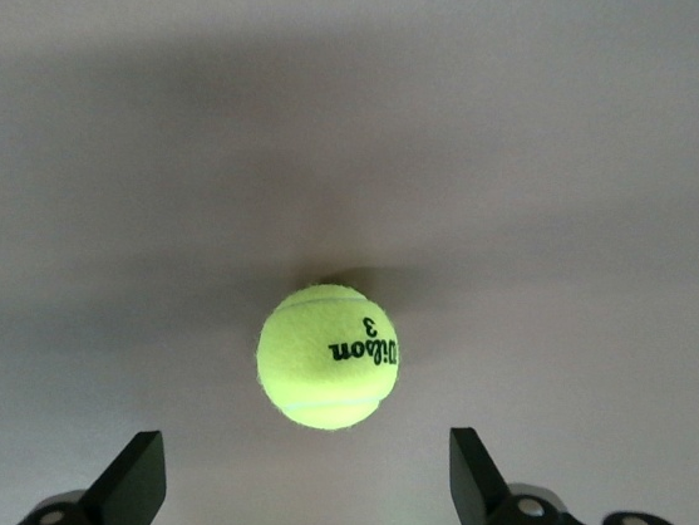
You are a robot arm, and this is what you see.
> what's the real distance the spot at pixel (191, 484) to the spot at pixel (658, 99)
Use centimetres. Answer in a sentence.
The distance of the spot at pixel (191, 484) from the spot at pixel (658, 99) is about 34.0 cm.
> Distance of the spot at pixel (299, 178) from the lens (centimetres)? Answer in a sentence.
Looking through the camera, the spot at pixel (299, 178) is about 22.0 cm away.
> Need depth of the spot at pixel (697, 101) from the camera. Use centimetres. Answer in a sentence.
The spot at pixel (697, 101) appears at a camera distance of 20.8 cm.
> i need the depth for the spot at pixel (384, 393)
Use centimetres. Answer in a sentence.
From the lens, the spot at pixel (384, 393) is about 21.6 cm away.
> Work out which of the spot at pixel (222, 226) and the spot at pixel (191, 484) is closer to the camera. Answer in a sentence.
Between the spot at pixel (222, 226) and the spot at pixel (191, 484), the one more in the foreground is the spot at pixel (222, 226).
